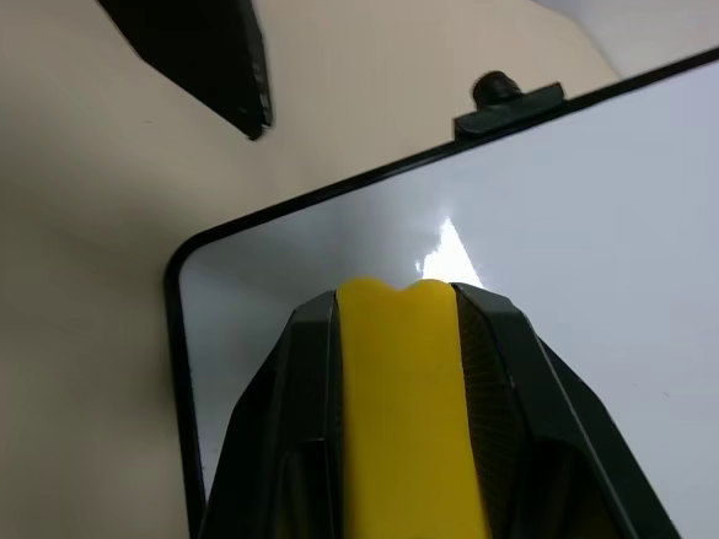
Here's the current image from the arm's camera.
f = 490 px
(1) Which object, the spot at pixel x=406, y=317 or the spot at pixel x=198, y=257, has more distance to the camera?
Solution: the spot at pixel x=198, y=257
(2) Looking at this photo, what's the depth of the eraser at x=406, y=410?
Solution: ~84 mm
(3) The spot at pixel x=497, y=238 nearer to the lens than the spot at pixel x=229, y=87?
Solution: no
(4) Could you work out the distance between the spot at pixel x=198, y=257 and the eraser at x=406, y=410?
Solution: ~75 mm
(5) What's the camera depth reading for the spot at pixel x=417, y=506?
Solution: ~75 mm
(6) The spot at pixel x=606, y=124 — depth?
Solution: ~136 mm
